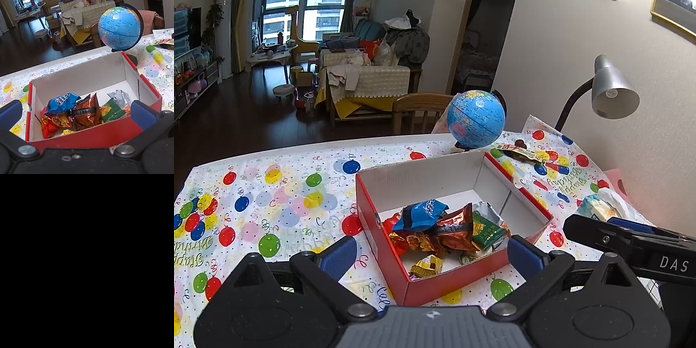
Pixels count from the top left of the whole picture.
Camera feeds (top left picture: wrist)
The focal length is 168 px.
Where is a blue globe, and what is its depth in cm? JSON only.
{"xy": [119, 32], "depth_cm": 47.6}
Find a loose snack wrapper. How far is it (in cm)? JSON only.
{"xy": [171, 42], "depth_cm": 57.1}
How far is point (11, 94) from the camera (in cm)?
63.2
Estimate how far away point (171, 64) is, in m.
0.495
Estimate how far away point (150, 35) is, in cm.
72.3
